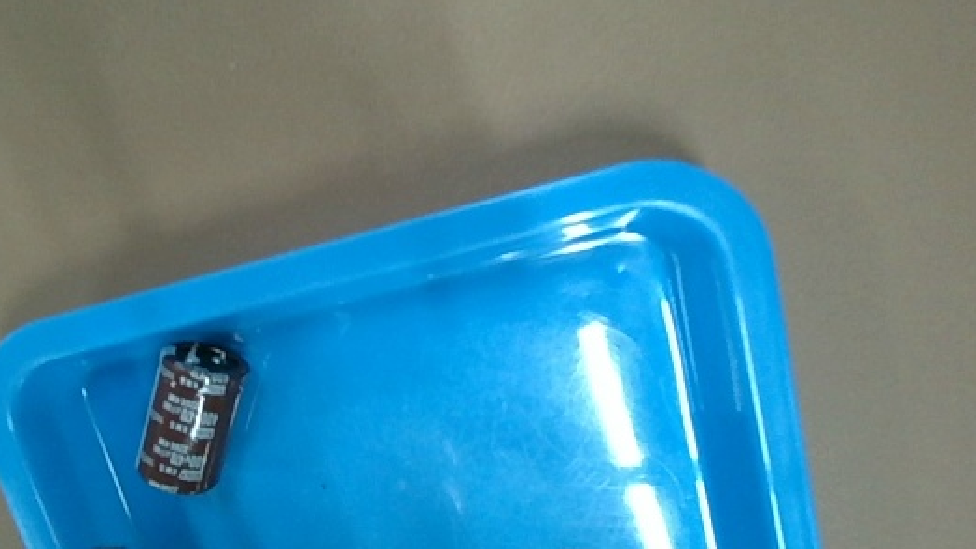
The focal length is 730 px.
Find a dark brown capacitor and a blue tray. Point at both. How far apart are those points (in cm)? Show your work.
Dark brown capacitor: at (193, 417), depth ≈ 23.8 cm
Blue tray: at (719, 422), depth ≈ 24.0 cm
Offset in the image plane ≈ 17.4 cm
Depth offset = 24.0 - 23.8 = 0.2 cm
Distance = √(offset in the image plane² + depth offset²) = √(17.4² + 0.2²) = 17.4 cm
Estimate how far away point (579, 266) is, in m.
0.24
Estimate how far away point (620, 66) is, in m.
0.23
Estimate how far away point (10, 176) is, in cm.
25.8
